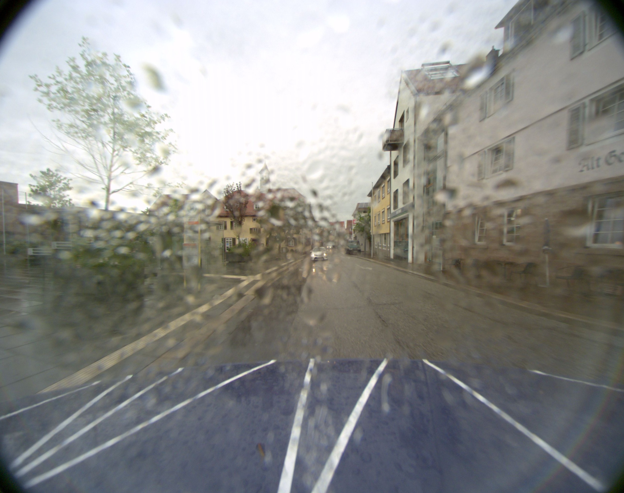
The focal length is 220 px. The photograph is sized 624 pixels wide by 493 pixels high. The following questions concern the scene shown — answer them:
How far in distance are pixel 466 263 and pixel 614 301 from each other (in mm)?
5283

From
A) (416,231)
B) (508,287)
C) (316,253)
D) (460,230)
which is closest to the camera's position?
(508,287)

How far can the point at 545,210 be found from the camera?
7114mm

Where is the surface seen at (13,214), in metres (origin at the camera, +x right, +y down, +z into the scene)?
(-41.24, -4.73, 30.12)

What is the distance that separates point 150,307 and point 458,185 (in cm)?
1383

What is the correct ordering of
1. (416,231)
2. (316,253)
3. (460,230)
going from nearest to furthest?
(460,230) → (416,231) → (316,253)

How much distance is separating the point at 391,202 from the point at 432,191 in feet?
27.4

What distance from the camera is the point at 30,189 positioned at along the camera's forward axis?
49.9 ft

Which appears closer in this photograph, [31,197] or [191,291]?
[191,291]

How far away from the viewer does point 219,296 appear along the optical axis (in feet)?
23.4

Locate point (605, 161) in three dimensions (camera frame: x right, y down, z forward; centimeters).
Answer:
(764, -228, 573)

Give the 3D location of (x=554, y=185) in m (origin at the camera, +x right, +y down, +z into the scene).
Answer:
(7.59, -1.99, 6.89)

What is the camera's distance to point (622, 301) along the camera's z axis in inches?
210

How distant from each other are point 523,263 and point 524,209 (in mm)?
1932

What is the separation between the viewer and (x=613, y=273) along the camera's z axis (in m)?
5.50

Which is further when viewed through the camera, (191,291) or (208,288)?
(208,288)

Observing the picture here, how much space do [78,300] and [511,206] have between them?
48.1ft

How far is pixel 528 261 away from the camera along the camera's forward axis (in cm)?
765

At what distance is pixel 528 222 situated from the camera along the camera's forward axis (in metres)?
7.66

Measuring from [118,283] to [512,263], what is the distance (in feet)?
43.0

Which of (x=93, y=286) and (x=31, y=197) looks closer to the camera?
(x=93, y=286)

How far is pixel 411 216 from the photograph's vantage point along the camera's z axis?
1661cm

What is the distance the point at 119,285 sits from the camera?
612 cm
